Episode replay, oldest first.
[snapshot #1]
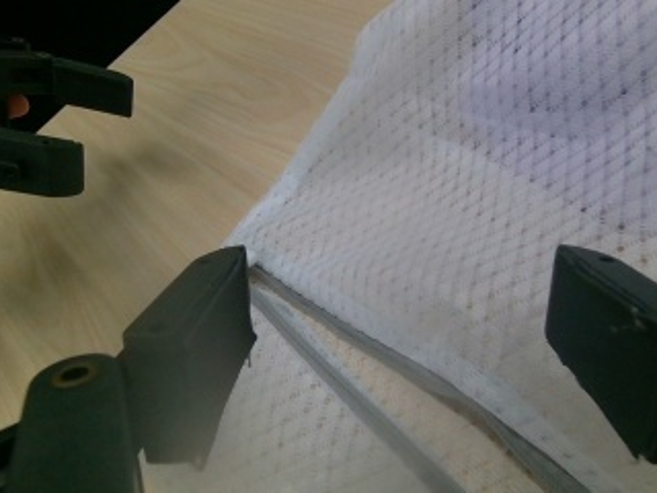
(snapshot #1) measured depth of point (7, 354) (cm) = 26
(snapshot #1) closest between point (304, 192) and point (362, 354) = point (362, 354)
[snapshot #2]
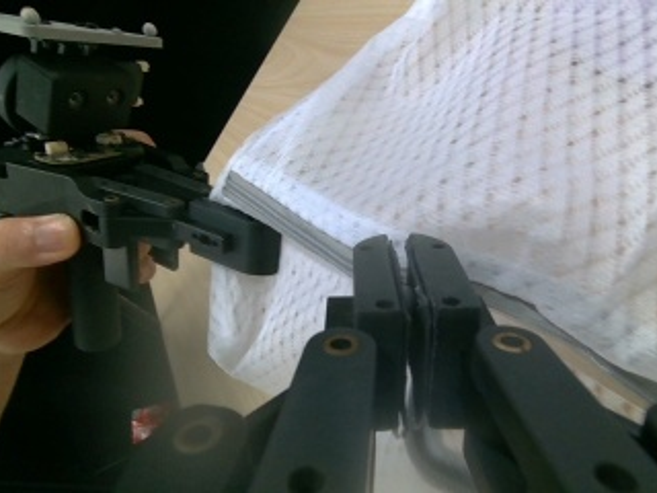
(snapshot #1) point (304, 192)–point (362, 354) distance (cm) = 9
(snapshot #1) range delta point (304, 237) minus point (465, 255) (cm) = 5
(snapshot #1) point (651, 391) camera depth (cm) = 6
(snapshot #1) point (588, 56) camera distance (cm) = 15
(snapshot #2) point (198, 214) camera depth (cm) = 15
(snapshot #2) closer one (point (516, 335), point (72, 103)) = point (516, 335)
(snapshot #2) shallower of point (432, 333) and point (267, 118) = point (432, 333)
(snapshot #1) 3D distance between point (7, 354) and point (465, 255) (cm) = 26
